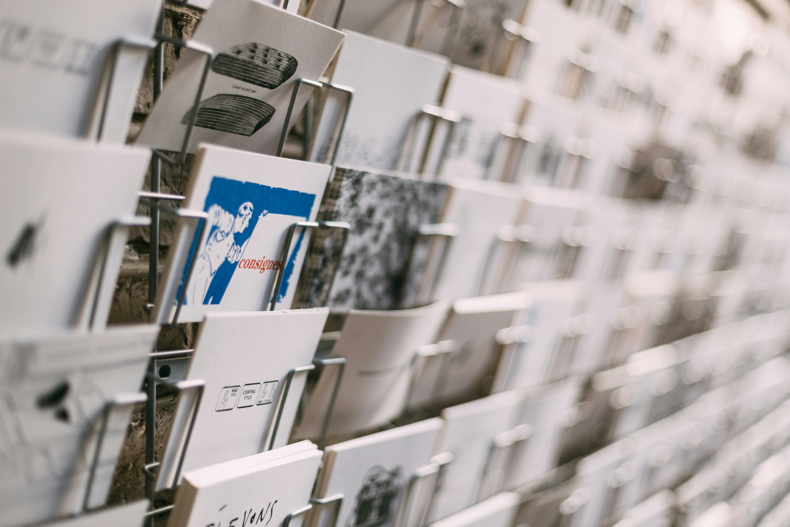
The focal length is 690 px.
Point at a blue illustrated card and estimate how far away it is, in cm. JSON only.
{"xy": [244, 231], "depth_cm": 48.3}
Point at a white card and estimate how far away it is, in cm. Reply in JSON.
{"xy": [242, 383], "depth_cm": 51.2}
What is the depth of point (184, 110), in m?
0.445
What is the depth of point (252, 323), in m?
0.494
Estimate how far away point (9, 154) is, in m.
0.358
